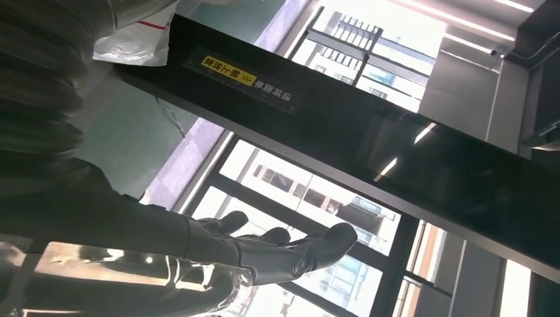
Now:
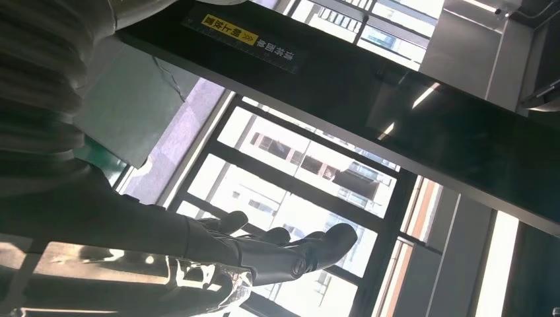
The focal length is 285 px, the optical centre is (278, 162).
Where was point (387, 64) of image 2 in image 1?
[385, 105]
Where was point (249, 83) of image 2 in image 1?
[246, 123]
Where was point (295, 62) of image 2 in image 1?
[293, 103]
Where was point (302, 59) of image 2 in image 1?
[299, 100]
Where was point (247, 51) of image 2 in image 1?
[245, 92]
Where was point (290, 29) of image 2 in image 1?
[289, 71]
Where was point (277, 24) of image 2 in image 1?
[275, 66]
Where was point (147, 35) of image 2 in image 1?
[147, 75]
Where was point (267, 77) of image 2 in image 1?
[264, 118]
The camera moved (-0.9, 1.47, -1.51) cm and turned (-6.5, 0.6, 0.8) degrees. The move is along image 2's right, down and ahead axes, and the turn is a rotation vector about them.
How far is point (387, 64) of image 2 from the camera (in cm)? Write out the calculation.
Match in image 1: (385, 105)
Lens distortion: small
Corrected for the turn = (385, 105) rotated by (6.5, -0.6, -0.8) degrees = (384, 69)
Disparity in y = 69 − 64 = 5 px, too small to triangulate
Depth ≈ 43.0 cm
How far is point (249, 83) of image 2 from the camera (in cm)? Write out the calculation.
Match in image 1: (246, 123)
Lens distortion: small
Corrected for the turn = (246, 123) rotated by (6.5, -0.6, -0.8) degrees = (241, 90)
Disparity in x = 241 − 249 = -8 px, too small to triangulate
Depth ≈ 41.4 cm
